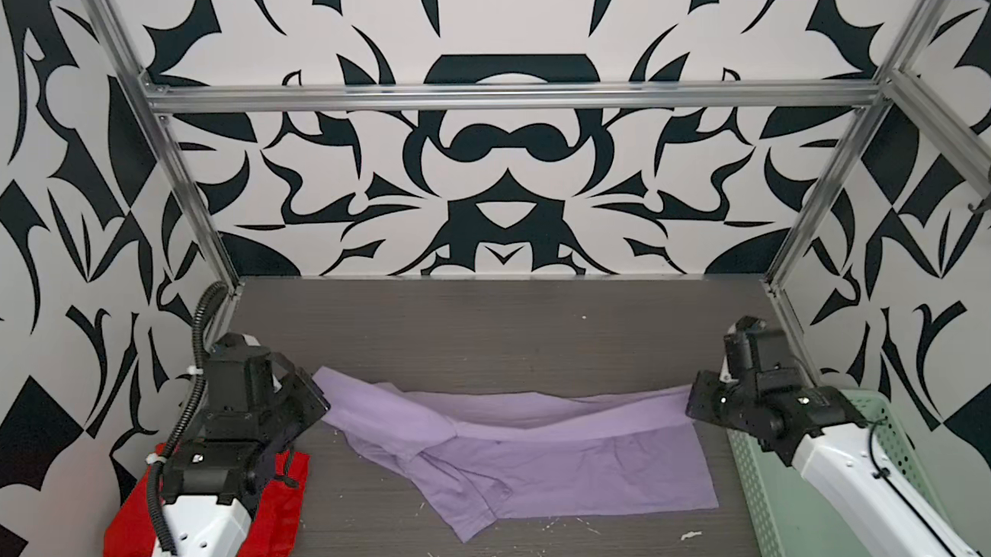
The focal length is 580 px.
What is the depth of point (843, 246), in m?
1.063
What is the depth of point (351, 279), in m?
1.260
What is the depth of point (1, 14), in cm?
68.8
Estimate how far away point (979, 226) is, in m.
0.779
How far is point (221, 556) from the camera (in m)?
0.486
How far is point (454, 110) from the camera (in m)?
0.989
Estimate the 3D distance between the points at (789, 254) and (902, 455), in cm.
46.3
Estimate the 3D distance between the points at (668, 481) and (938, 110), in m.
0.669
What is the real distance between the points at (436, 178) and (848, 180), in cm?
75.6
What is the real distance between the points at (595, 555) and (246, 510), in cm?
54.9
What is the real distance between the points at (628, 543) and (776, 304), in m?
0.675
